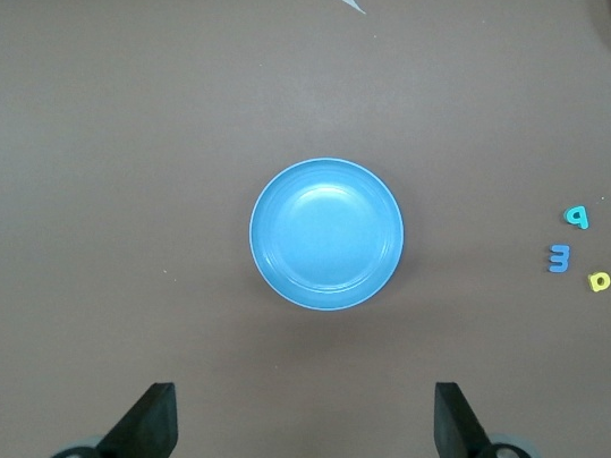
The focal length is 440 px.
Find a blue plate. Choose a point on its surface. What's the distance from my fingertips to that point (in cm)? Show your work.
Where the fingertips would meet: at (306, 393), depth ≈ 16.4 cm
Blue plate: at (327, 228), depth ≈ 57.5 cm
Forward = object depth − fingertip depth = 57.5 − 16.4 = 41.1 cm
Right of the fingertips ≈ 0.1 cm
Down from the fingertips ≈ -6.1 cm
Straight-line distance = √(forward² + right² + down²) = √(41.1² + 0.1² + (-6.1)²) = 41.6 cm
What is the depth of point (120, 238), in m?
0.592
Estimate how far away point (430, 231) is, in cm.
58.4
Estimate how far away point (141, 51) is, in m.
0.562
